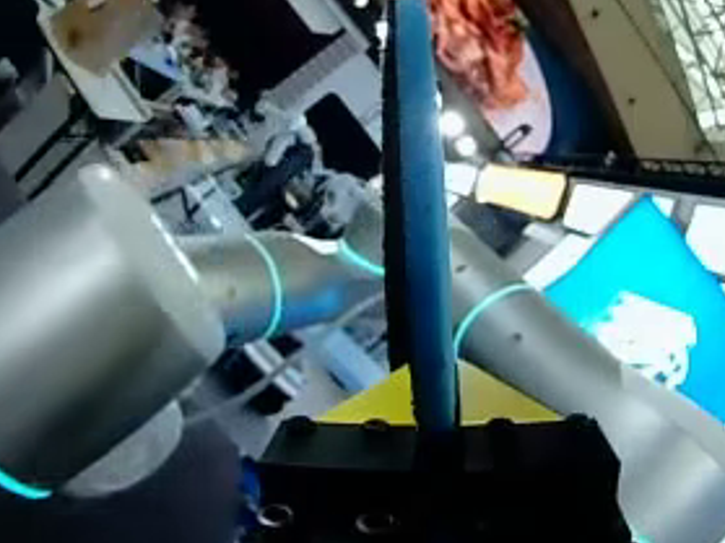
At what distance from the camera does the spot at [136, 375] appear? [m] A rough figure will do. About 0.18m.
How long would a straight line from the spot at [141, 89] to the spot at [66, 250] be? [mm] About 3743mm.
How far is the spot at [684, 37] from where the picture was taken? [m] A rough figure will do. About 4.88m.
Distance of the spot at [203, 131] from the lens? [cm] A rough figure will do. About 385cm.
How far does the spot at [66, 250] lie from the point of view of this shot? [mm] About 170mm.
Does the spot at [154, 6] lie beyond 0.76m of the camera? Yep.
